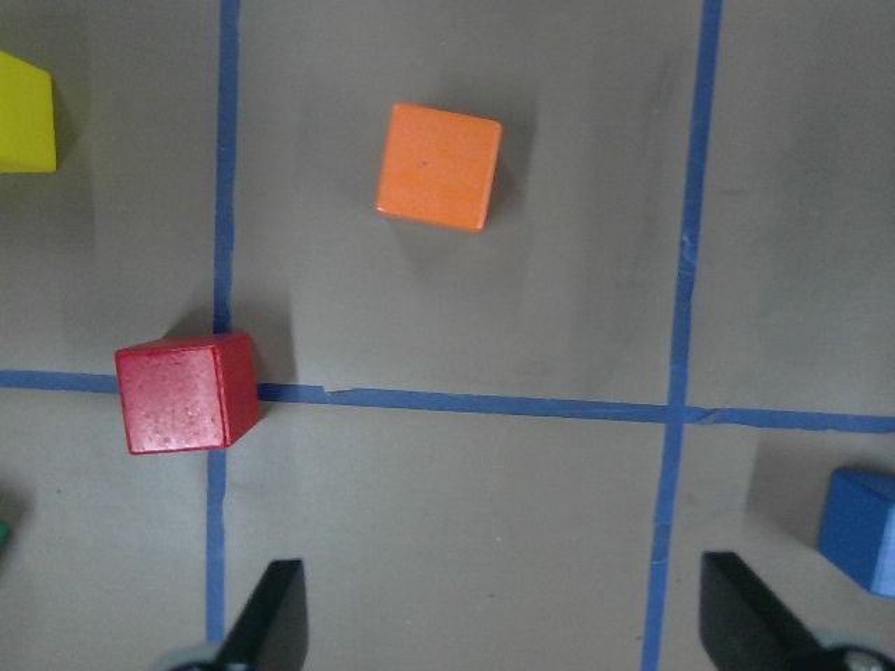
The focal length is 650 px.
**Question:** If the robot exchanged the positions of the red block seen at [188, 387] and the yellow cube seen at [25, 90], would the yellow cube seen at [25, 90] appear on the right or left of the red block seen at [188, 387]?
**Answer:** right

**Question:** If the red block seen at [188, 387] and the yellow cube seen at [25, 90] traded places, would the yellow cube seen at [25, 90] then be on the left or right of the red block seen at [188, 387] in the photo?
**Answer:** right

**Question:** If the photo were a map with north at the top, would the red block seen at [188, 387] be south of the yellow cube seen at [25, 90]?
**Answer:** yes

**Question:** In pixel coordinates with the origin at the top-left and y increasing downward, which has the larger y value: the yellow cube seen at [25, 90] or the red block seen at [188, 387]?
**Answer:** the red block

